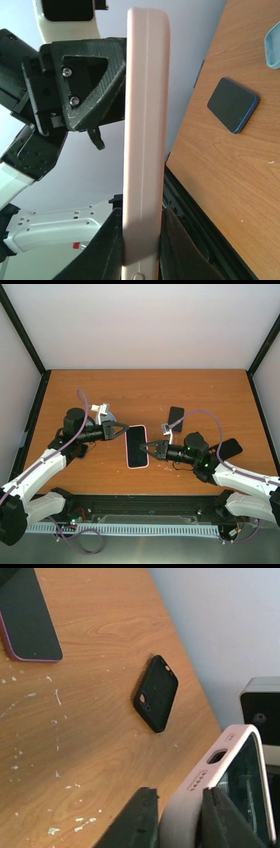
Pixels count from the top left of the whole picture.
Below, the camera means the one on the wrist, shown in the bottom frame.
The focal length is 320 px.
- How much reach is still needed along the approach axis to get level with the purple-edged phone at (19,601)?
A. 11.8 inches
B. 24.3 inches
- A
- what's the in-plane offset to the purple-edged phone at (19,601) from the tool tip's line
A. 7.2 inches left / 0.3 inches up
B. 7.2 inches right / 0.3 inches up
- A
